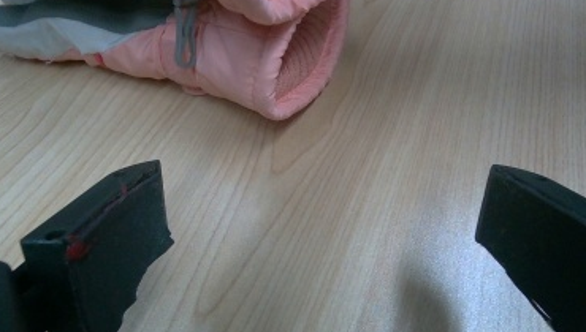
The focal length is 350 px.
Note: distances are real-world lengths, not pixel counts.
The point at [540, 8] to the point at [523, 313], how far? 17.5 cm
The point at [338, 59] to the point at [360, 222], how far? 8.2 cm
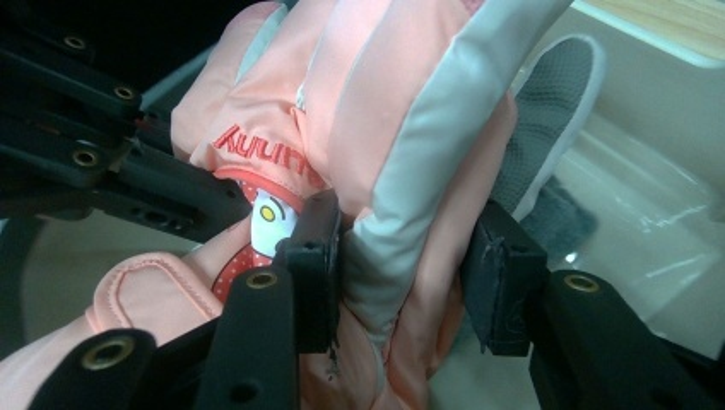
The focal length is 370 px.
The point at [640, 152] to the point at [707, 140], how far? 2.6 cm
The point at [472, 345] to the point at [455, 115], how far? 12.8 cm
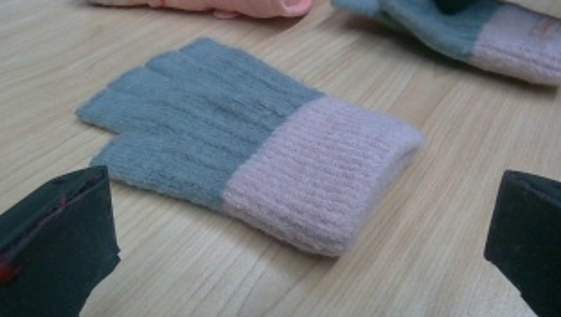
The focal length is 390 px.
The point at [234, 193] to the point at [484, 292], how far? 9.5 cm
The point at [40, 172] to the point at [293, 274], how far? 12.5 cm
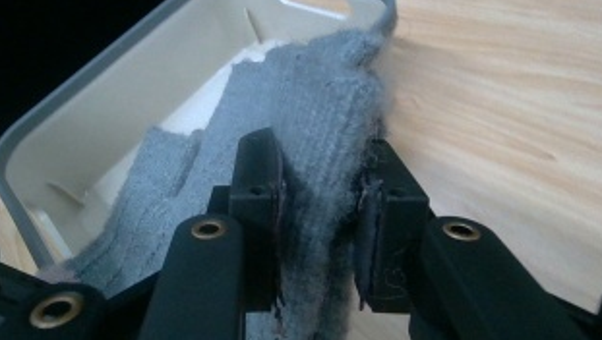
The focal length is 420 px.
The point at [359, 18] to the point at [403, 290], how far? 26.2 cm
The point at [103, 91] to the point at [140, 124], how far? 4.7 cm
